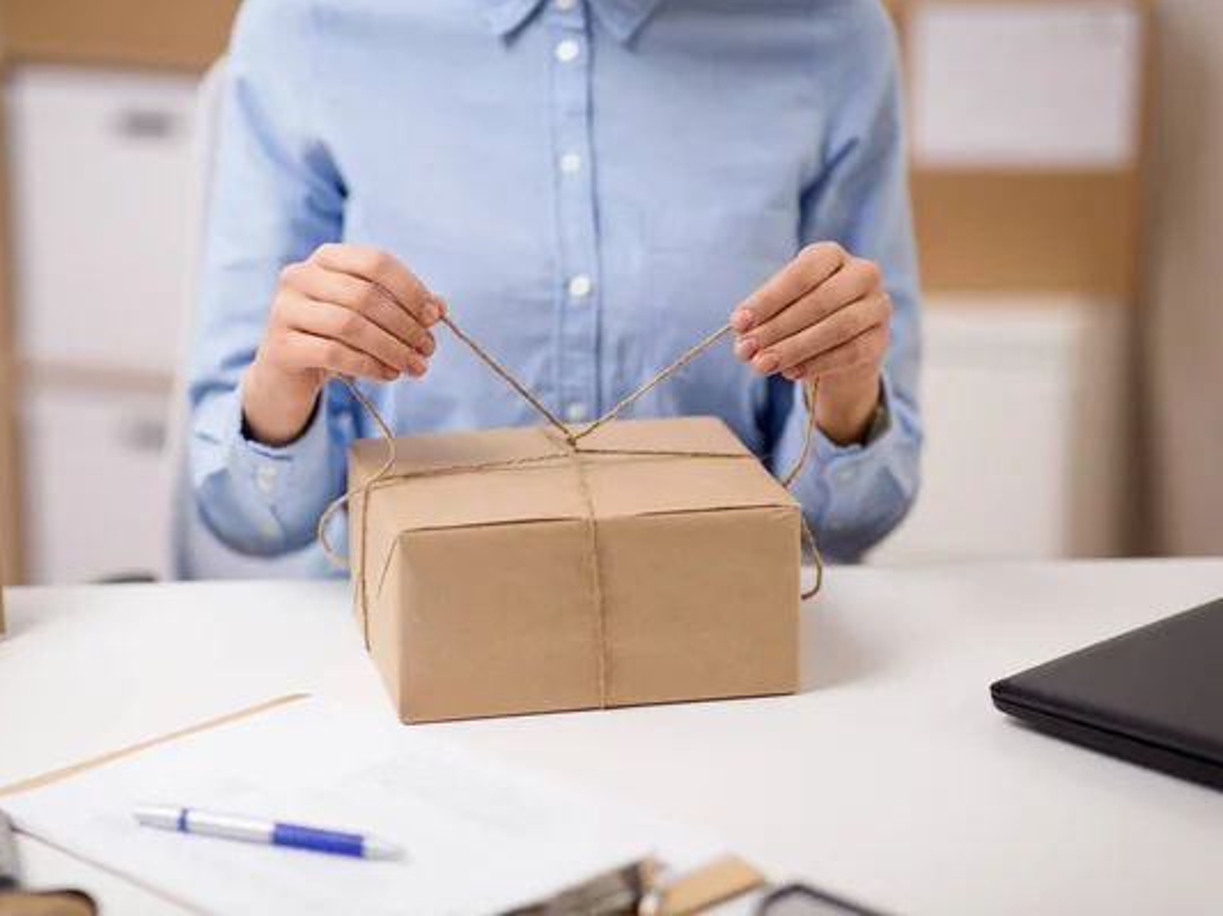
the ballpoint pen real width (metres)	0.01
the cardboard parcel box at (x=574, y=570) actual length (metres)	0.25
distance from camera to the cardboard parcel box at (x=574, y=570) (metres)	1.55
